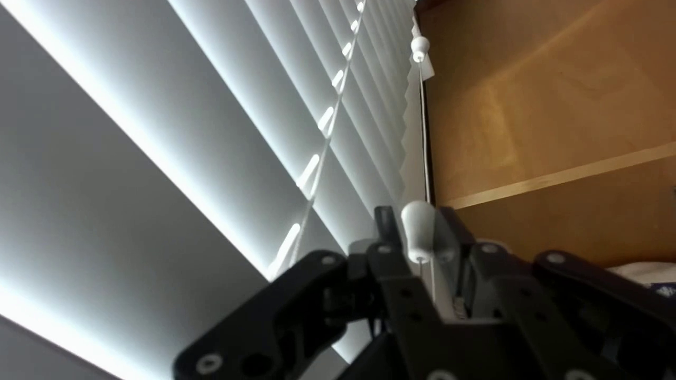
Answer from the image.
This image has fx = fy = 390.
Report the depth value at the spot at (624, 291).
about 10.4 centimetres
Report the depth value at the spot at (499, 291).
about 9.8 centimetres
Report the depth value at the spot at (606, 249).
about 61.2 centimetres
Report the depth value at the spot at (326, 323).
about 12.1 centimetres
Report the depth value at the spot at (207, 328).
about 12.5 centimetres
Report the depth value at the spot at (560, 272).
about 11.4 centimetres
